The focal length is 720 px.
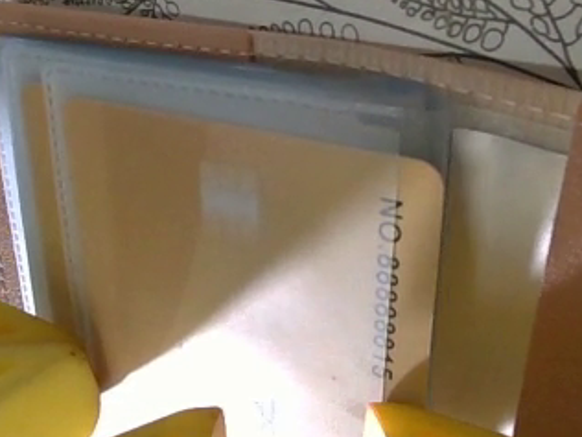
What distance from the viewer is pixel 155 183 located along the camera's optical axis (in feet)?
0.33

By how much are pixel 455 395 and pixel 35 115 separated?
72mm

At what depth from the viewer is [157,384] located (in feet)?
0.38

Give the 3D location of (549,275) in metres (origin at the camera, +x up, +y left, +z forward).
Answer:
(-0.006, -0.028, 0.078)

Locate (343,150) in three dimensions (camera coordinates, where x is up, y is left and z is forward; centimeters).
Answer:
(0.8, -0.6, 8.4)

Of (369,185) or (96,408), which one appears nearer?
(369,185)

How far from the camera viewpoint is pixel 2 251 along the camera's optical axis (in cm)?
13.5

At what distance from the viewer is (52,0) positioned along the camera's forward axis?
113 mm

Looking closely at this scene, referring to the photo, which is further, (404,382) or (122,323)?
(122,323)

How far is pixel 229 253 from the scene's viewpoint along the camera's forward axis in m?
0.10

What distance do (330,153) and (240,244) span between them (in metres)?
0.02

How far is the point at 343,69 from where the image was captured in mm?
88

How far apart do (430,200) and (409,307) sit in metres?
0.01

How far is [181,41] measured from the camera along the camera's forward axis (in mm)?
99

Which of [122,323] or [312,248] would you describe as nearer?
[312,248]

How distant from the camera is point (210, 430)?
0.275 ft

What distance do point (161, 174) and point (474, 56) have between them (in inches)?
1.75

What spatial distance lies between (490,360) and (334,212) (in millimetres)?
26

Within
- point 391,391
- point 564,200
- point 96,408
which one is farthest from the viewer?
point 96,408

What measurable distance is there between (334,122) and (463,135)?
15 mm

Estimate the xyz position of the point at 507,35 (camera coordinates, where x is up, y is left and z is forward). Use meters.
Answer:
(0.020, -0.024, 0.079)

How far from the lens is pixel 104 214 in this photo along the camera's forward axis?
4.23 inches

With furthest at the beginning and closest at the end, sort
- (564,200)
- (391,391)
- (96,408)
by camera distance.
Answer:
(96,408)
(391,391)
(564,200)
